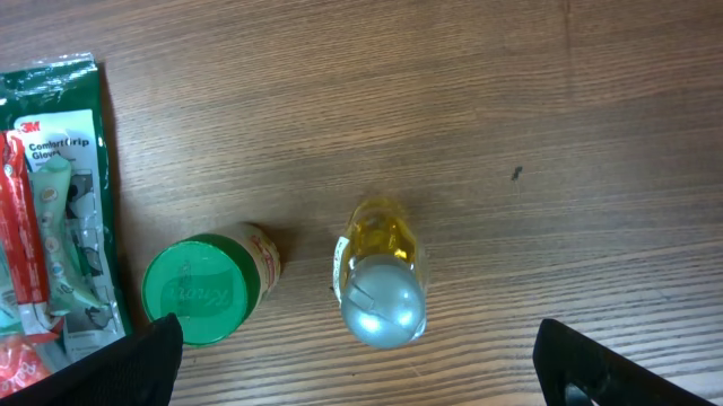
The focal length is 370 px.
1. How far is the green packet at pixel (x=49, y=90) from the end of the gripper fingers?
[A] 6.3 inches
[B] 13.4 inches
[B] 13.4 inches
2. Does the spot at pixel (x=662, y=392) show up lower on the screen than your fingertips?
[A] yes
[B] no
[A] yes
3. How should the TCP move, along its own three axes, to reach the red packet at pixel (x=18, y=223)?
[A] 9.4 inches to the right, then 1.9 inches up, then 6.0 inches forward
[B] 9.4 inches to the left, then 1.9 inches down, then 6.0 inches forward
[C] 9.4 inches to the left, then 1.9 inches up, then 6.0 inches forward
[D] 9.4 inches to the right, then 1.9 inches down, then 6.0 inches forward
[B] 9.4 inches to the left, then 1.9 inches down, then 6.0 inches forward
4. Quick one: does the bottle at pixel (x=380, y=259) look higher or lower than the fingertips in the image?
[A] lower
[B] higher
[B] higher
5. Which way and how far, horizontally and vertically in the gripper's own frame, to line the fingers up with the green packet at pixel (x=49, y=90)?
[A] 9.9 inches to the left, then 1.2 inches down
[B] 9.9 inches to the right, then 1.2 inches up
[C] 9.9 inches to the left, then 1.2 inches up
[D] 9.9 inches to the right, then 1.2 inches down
[C] 9.9 inches to the left, then 1.2 inches up
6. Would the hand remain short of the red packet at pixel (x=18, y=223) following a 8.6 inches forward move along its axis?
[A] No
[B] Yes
[A] No
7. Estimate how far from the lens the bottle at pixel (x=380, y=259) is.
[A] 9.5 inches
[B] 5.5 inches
[B] 5.5 inches
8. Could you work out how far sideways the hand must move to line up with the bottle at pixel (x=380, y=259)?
0.3 inches to the right
